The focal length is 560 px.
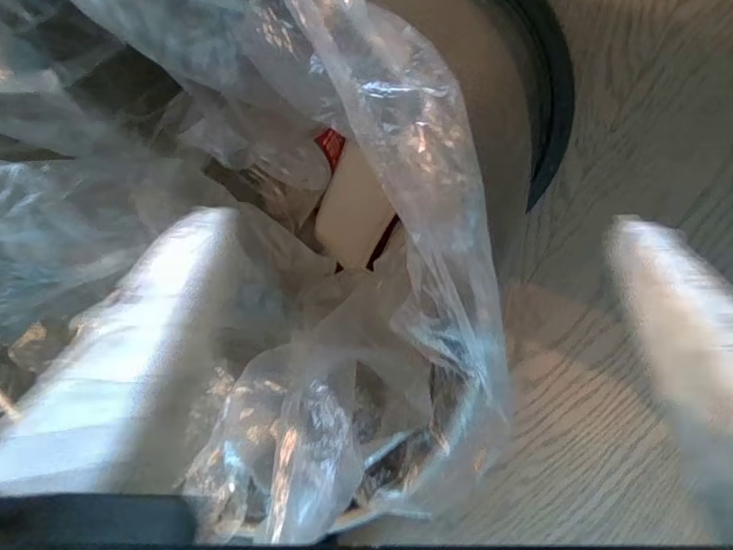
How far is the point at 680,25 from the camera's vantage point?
1.168ft

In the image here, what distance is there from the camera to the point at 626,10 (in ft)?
1.193

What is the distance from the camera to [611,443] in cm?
48.6

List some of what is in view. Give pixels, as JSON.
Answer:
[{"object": "trash bag", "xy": [351, 204]}]

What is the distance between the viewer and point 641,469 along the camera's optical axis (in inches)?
19.19

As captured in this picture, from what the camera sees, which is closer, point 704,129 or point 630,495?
point 704,129

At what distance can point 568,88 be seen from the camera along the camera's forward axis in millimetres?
390

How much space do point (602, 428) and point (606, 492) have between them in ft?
0.226

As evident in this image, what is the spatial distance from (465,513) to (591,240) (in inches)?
12.37

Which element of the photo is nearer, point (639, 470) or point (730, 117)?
point (730, 117)

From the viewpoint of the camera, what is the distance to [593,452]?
1.626 ft

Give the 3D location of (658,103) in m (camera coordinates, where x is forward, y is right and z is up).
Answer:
(0.376, 0.203, 0.119)

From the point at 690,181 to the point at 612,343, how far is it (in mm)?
142

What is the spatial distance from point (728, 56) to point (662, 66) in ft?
0.129

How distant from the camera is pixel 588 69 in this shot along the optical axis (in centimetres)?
38.4

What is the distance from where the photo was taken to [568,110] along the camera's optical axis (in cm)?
39.6

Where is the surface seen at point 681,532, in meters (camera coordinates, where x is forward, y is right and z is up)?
(0.495, 0.286, -0.233)
